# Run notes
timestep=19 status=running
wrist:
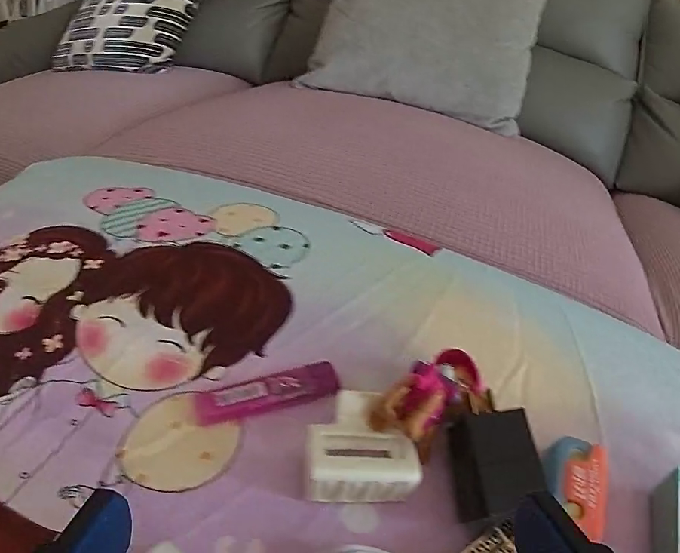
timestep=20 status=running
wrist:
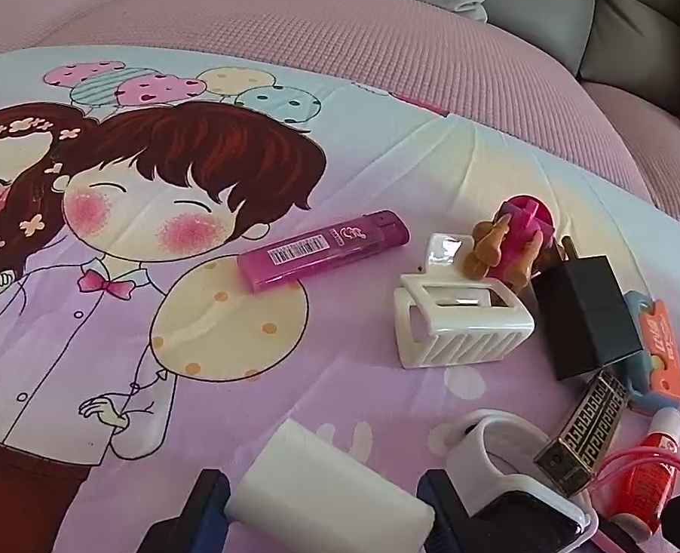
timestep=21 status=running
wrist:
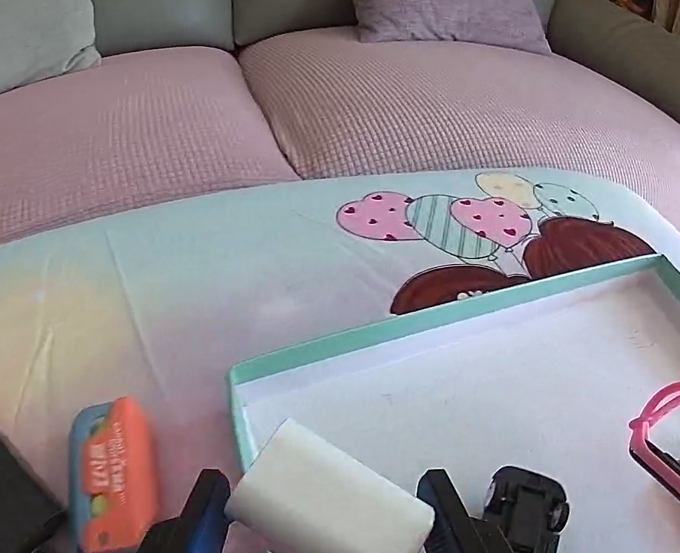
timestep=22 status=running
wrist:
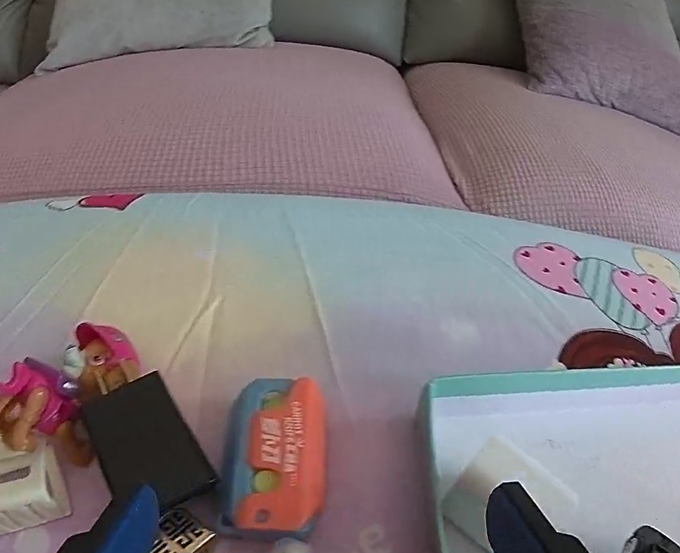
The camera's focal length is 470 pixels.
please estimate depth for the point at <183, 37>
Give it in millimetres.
647
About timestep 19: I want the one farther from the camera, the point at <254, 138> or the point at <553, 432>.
point at <254, 138>
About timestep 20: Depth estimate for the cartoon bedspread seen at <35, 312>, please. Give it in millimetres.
164
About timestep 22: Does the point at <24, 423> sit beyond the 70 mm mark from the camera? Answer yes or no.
yes
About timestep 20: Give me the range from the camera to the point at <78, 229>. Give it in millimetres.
197
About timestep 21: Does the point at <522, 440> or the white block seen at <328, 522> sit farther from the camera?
point at <522, 440>
